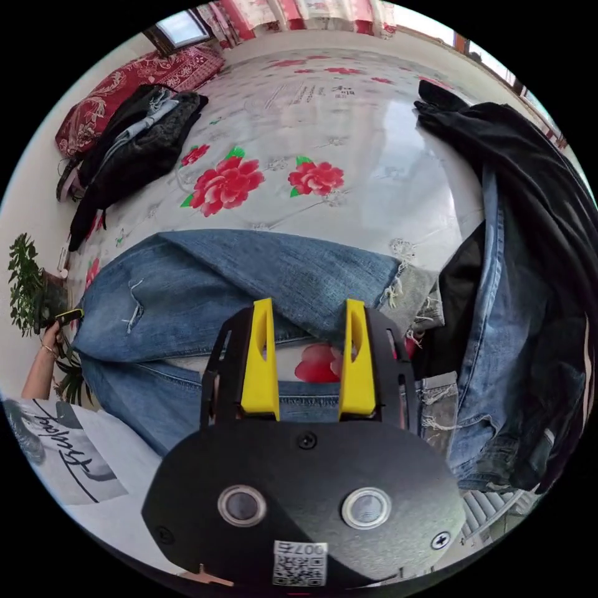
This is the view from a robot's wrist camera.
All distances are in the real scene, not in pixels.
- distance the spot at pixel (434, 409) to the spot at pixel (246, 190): 47.4 cm
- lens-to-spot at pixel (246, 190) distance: 29.1 cm
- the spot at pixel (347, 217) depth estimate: 25.5 cm
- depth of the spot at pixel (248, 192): 28.9 cm
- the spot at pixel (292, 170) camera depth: 28.1 cm
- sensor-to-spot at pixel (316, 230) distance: 26.1 cm
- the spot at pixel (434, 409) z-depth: 16.2 cm
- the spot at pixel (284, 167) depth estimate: 28.4 cm
